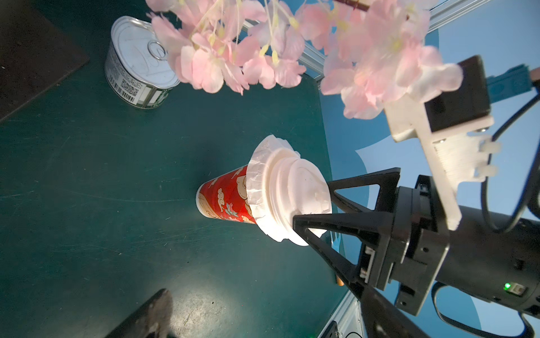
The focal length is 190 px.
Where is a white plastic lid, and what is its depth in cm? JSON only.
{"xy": [287, 188], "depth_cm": 18.0}
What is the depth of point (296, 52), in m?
0.14
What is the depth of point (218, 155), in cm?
34.3
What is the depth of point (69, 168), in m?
0.21
